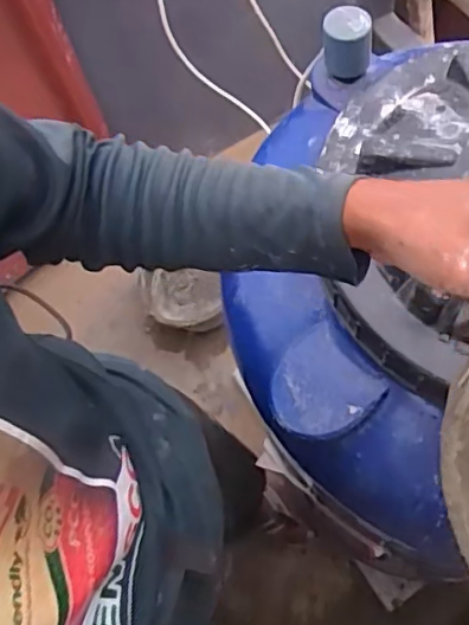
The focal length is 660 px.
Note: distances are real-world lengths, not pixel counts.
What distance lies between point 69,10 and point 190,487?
37.29 inches

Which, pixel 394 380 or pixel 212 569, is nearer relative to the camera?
pixel 212 569

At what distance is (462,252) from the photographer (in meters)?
0.311

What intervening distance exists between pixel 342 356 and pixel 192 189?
0.310 meters

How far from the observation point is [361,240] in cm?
36.4

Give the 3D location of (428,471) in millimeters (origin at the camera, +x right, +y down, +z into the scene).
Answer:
(181, 144, 624)

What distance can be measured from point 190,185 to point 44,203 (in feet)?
0.287

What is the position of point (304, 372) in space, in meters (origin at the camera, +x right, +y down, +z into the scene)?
(0.072, 0.056, 0.667)

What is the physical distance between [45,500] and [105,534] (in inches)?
2.30

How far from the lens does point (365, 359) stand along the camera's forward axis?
655 mm

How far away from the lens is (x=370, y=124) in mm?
693

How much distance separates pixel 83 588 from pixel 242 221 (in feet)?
0.699

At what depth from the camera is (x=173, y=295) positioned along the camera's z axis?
5.023ft

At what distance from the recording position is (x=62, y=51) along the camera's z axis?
1.163 metres

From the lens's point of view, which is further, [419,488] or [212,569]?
[419,488]

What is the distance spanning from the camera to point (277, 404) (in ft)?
2.180

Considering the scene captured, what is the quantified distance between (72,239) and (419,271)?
24.1 cm

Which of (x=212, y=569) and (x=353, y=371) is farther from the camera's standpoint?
(x=353, y=371)

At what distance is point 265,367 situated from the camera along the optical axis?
72.6 cm

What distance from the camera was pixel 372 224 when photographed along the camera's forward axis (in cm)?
34.8

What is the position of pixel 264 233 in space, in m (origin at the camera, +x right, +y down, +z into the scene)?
(0.019, -0.048, 0.393)
